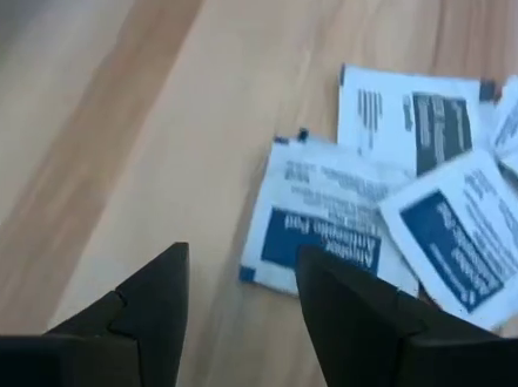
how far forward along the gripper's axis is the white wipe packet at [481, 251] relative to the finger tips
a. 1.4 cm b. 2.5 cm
a
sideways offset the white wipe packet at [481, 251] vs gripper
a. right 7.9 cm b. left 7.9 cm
a
